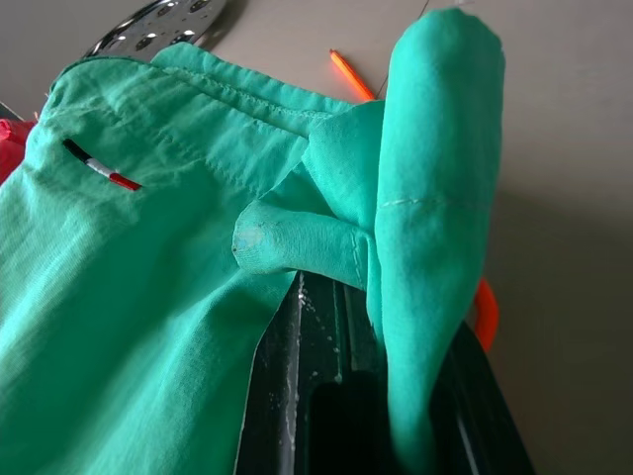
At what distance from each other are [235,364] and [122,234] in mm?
60

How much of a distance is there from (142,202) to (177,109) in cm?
4.0

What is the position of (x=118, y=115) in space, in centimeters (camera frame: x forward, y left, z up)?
(14.0, 7.3, 4.4)

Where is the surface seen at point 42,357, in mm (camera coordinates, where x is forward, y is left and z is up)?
(99, 72, -32)

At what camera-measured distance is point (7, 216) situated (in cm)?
13.2

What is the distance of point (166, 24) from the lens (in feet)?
1.190

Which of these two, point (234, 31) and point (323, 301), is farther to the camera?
point (234, 31)

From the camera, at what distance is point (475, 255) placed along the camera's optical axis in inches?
2.17

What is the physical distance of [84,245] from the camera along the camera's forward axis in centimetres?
11.2

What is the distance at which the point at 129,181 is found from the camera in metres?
0.124

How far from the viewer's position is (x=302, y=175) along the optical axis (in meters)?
0.090

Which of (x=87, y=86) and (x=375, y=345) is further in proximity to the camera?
(x=87, y=86)

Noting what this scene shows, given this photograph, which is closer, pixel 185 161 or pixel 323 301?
pixel 323 301

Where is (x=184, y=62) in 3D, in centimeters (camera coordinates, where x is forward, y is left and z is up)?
(15.5, 5.4, 7.0)

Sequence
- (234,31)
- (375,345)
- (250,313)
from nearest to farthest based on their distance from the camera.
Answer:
(375,345) < (250,313) < (234,31)

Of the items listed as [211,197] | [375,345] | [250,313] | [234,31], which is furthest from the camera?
[234,31]

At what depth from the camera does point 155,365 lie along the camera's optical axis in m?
0.094

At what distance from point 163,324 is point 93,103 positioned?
0.097 m

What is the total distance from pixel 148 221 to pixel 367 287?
0.262ft

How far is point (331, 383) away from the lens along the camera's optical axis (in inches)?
2.21

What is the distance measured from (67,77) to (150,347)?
0.121 meters

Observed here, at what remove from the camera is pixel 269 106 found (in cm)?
13.1
